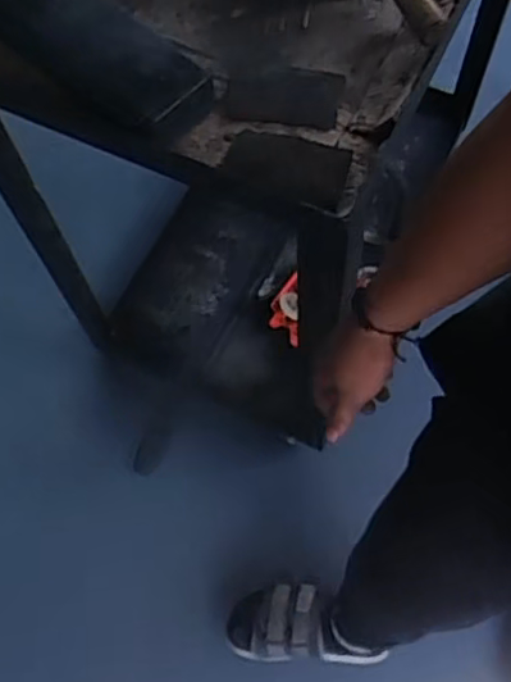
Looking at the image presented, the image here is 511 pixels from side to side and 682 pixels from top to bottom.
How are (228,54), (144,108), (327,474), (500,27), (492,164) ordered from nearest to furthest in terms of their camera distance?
1. (492,164)
2. (144,108)
3. (228,54)
4. (327,474)
5. (500,27)

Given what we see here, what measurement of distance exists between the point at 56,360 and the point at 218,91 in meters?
1.020

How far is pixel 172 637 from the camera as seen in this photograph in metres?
1.406

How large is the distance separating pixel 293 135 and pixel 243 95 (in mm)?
66

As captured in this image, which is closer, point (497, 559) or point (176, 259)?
point (497, 559)

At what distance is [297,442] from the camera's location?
54.09 inches

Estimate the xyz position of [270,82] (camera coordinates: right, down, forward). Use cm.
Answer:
(1.5, -25.5, 74.9)

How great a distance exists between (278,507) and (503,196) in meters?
0.924

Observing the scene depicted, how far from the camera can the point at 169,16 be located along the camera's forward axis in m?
0.780

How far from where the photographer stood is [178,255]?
1509mm

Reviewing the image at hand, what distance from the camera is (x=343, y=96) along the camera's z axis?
74.1 cm

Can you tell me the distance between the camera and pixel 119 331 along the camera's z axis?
4.687 feet

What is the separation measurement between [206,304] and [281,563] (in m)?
0.477

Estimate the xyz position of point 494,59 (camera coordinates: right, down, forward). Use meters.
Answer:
(0.501, -0.587, 1.556)

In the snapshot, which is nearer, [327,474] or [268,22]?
[268,22]

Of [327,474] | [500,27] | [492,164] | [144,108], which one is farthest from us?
[500,27]

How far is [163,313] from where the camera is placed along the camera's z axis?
1.463 meters

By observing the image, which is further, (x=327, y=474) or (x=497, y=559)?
(x=327, y=474)

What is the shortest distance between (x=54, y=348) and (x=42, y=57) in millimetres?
1010

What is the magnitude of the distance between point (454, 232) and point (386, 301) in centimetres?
8.5

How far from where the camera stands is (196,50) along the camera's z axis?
2.500 ft

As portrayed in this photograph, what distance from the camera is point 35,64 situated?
28.63 inches

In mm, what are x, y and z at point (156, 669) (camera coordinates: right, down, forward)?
(-165, 556, 1406)
